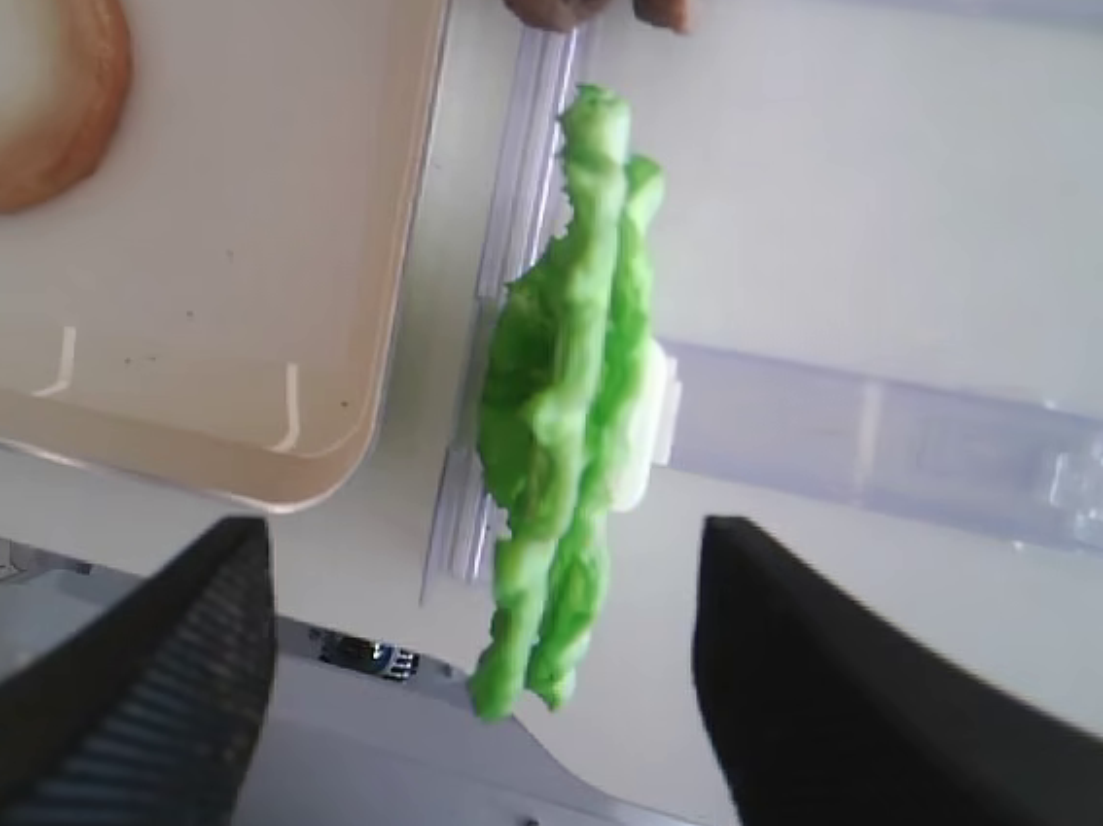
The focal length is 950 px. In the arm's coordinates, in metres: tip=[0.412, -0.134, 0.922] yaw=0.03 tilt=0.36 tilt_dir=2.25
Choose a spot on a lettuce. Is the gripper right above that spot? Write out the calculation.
Lettuce: pixel (570, 436)
Going straight down, the gripper lands at: (510, 540)
Gap right in the picture ≈ 0.008 m
Gap up in the picture ≈ 0.016 m
Picture right, in the arm's axes = (cos(yaw), sin(yaw)) = (cos(0.03), sin(0.03)) = (1.000, 0.030)
Picture up, in the arm's axes = (-sin(yaw), cos(yaw)) = (-0.030, 1.000)
Move = gap right · picture right + gap up · picture up = 0.008 · (1.000, 0.030) + 0.016 · (-0.030, 1.000) = (0.008, 0.016) m
New position = tip + move = (0.412, -0.134) + (0.008, 0.016) = (0.420, -0.118) m
Distance to move = √(0.008² + 0.016²) = 0.018 m
Lined up (within 0.02 m)? 0.018 < 0.02, so yes
